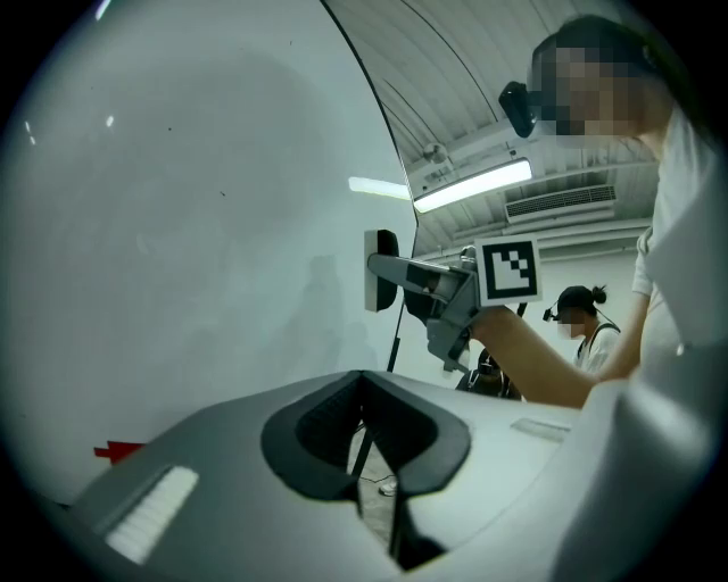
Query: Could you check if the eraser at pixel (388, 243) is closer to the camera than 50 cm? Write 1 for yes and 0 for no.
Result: 1
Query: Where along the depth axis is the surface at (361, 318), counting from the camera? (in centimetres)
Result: 38.0 cm
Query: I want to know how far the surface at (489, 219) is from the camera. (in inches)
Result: 68.0 in
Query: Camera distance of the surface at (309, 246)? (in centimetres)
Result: 22.6 cm
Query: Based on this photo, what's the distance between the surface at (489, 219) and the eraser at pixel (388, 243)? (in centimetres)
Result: 226.7 cm
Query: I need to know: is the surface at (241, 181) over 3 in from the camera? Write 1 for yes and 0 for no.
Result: 1
